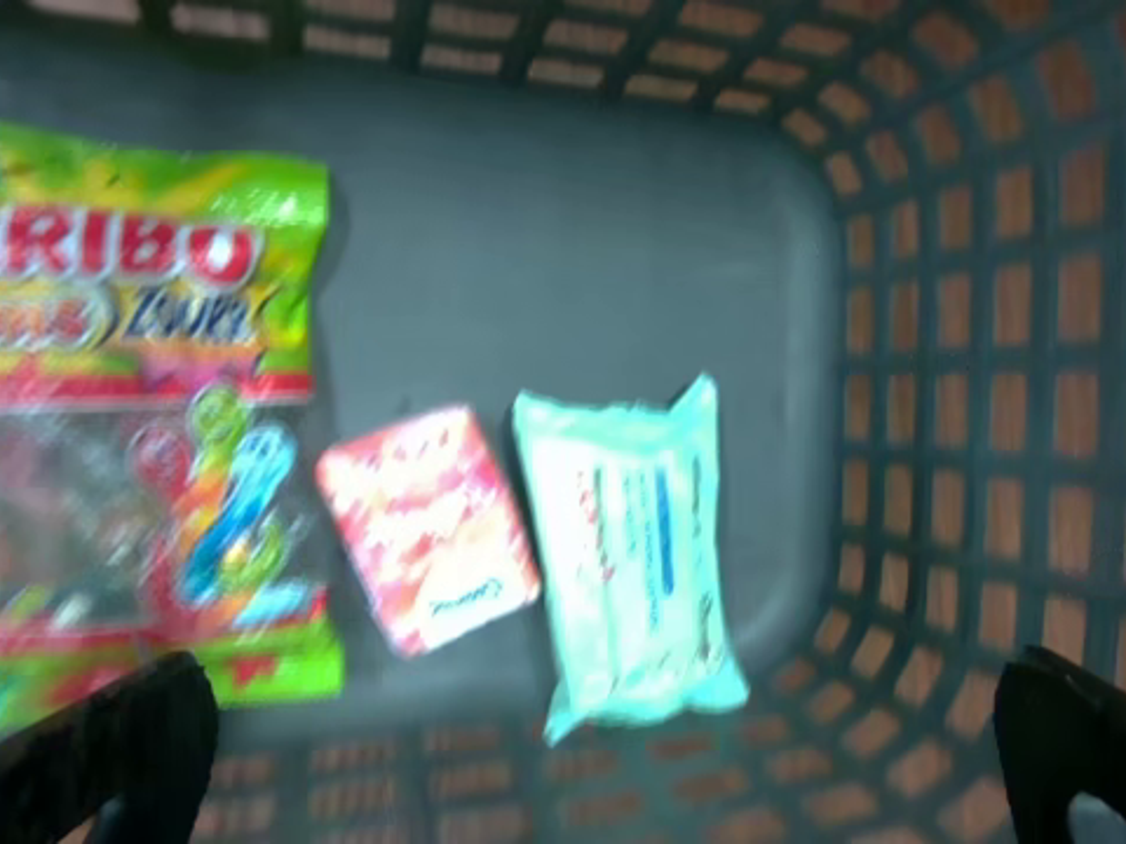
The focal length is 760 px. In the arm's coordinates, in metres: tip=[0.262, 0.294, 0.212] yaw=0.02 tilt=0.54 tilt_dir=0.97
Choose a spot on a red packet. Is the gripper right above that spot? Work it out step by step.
Red packet: at (411, 484)
Spot straight below the gripper: (440, 508)
Gap right in the picture ~ -0.009 m
Gap up in the picture ~ 0.008 m
Picture right, in the arm's axes = (cos(yaw), sin(yaw)) = (cos(0.02), sin(0.02)) = (1.000, 0.020)
Picture up, in the arm's axes = (-sin(yaw), cos(yaw)) = (-0.020, 1.000)
Move = gap right * picture right + gap up * picture up = -0.009 * (1.000, 0.020) + 0.008 * (-0.020, 1.000) = (-0.009, 0.008) m
New position = tip + move = (0.262, 0.294) + (-0.009, 0.008) = (0.253, 0.302) m
Distance to move = sqrt((-0.009)**2 + 0.008**2) = 0.012 m
Lined up (within 0.02 m)? 0.012 < 0.02, so yes
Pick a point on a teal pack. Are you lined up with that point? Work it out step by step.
Teal pack: at (620, 460)
Spot straight below the gripper: (440, 508)
Gap right in the picture ~ 0.064 m
Gap up in the picture ~ 0.016 m
Picture right, in the arm's axes = (cos(yaw), sin(yaw)) = (cos(0.02), sin(0.02)) = (1.000, 0.020)
Picture up, in the arm's axes = (-sin(yaw), cos(yaw)) = (-0.020, 1.000)
Move = gap right * picture right + gap up * picture up = 0.064 * (1.000, 0.020) + 0.016 * (-0.020, 1.000) = (0.064, 0.017) m
New position = tip + move = (0.262, 0.294) + (0.064, 0.017) = (0.326, 0.311) m
Distance to move = sqrt(0.064**2 + 0.017**2) = 0.066 m
Lined up (within 0.02 m)? 0.066 >= 0.02, so no
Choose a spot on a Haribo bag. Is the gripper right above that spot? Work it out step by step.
Haribo bag: at (83, 270)
Spot straight below the gripper: (440, 508)
Gap right in the picture ~ -0.103 m
Gap up in the picture ~ 0.073 m
Picture right, in the arm's axes = (cos(yaw), sin(yaw)) = (cos(0.02), sin(0.02)) = (1.000, 0.020)
Picture up, in the arm's axes = (-sin(yaw), cos(yaw)) = (-0.020, 1.000)
Move = gap right * picture right + gap up * picture up = -0.103 * (1.000, 0.020) + 0.073 * (-0.020, 1.000) = (-0.104, 0.071) m
New position = tip + move = (0.262, 0.294) + (-0.104, 0.071) = (0.158, 0.365) m
Distance to move = sqrt((-0.104)**2 + 0.071**2) = 0.126 m
Lined up (within 0.02 m)? 0.126 >= 0.02, so no
